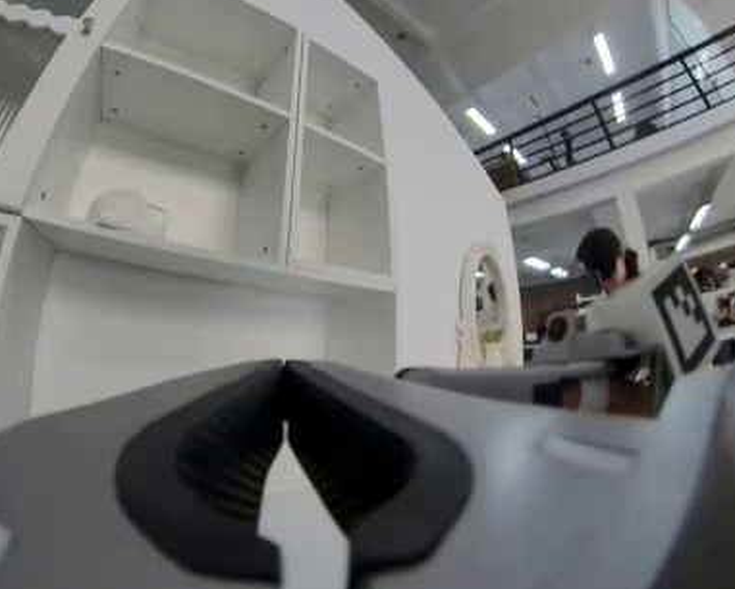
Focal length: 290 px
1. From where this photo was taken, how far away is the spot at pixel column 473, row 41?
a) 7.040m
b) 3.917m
b) 3.917m
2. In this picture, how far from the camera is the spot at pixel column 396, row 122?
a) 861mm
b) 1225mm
b) 1225mm
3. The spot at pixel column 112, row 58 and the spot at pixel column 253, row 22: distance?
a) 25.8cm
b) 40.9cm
b) 40.9cm
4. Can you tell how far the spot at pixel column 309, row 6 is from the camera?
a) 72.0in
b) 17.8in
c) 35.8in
c) 35.8in
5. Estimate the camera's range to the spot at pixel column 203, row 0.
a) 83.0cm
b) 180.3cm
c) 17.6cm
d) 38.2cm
d) 38.2cm
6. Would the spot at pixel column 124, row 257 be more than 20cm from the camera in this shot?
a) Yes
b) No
a) Yes
